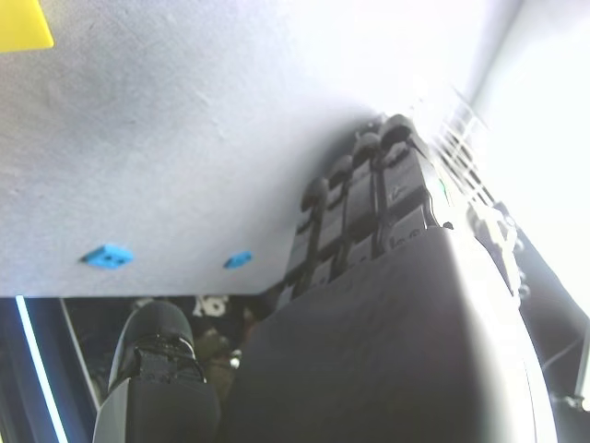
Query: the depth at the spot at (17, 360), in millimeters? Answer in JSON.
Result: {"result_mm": 439}
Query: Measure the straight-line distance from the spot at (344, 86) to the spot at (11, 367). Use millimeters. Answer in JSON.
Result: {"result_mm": 594}
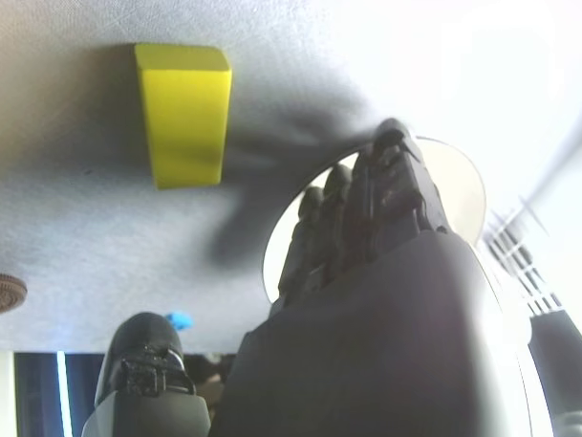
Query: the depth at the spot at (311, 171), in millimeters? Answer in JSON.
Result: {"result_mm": 205}
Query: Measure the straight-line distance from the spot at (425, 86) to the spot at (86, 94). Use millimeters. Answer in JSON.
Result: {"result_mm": 162}
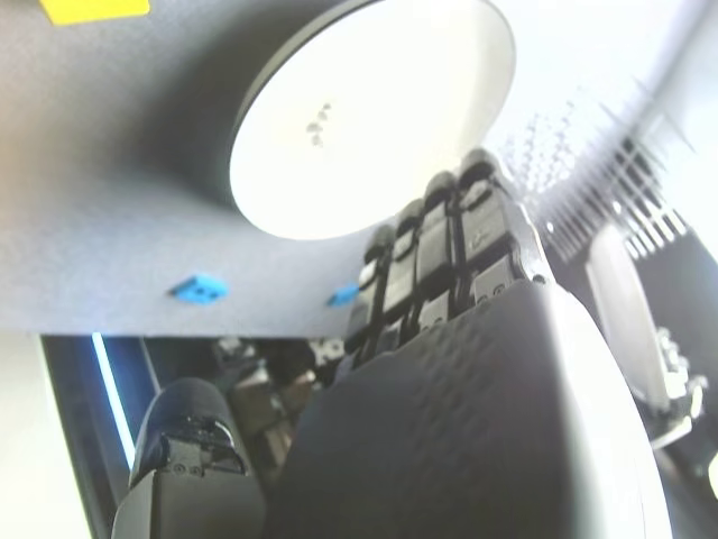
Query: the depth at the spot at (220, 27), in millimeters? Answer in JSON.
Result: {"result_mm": 149}
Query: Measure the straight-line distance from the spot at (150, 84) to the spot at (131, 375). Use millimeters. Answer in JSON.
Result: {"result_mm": 517}
